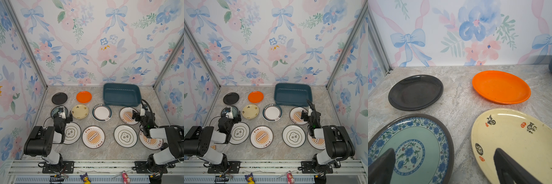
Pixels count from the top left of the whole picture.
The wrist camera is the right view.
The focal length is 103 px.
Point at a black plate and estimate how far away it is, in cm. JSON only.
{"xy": [415, 92], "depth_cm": 29.7}
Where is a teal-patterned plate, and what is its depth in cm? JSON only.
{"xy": [412, 143], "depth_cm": 19.5}
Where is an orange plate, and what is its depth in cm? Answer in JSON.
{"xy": [501, 86], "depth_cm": 31.1}
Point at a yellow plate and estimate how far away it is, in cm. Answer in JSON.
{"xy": [524, 143], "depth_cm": 18.9}
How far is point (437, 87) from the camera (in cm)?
29.8
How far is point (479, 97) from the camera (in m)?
0.285
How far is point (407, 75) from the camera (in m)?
0.388
